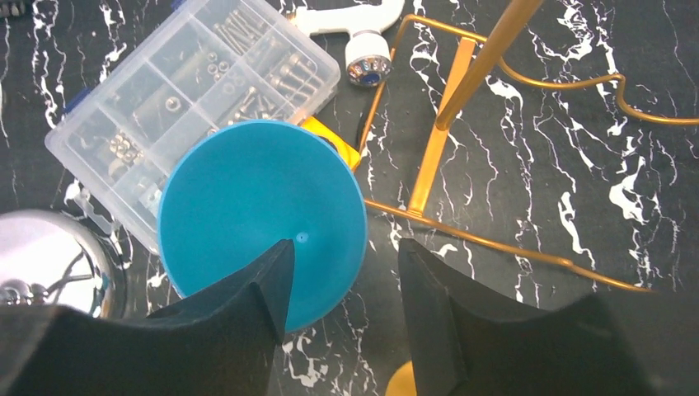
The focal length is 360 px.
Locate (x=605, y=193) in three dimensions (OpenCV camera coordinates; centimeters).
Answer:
(21.9, -0.7, 30.4)

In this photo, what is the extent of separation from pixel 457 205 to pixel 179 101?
0.24 m

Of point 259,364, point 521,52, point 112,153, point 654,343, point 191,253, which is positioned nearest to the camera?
point 654,343

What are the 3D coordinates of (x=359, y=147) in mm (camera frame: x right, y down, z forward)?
(8, -47, 309)

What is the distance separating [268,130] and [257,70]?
15.5cm

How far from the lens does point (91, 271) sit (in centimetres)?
28.8

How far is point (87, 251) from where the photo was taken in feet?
0.95

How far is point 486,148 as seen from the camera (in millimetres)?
311

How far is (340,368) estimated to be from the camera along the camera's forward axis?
0.29 m

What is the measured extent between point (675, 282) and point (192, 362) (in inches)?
14.92

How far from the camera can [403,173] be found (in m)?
0.31

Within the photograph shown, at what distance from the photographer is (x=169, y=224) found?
14.4cm

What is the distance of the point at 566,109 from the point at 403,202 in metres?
0.17

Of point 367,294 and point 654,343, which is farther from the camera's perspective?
point 367,294

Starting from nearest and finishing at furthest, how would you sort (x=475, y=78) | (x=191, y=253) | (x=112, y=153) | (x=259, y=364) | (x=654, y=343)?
(x=654, y=343) → (x=259, y=364) → (x=191, y=253) → (x=475, y=78) → (x=112, y=153)

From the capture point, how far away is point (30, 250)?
0.944 ft

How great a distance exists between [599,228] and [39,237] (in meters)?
0.47

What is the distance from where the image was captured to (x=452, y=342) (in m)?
0.08

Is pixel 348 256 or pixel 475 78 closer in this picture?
pixel 348 256

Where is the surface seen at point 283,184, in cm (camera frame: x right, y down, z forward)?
(-3.2, -0.8, 17.1)

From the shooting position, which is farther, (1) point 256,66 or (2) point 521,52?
(2) point 521,52

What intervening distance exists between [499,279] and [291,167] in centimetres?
21.6

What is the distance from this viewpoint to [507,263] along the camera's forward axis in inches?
11.72
